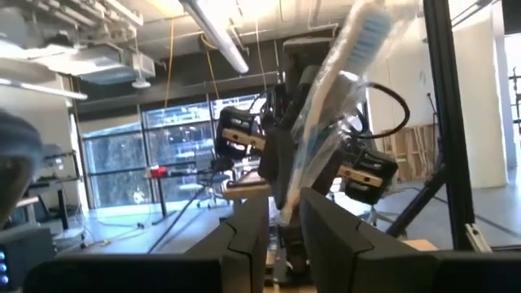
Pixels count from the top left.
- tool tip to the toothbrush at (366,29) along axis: 2.4 centimeters
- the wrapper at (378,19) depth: 10.7 centimeters
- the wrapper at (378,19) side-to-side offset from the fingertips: Right: 3.7 centimeters
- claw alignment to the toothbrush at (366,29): Right: 3.4 centimeters and up: 6.5 centimeters
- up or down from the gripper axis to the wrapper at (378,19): Up
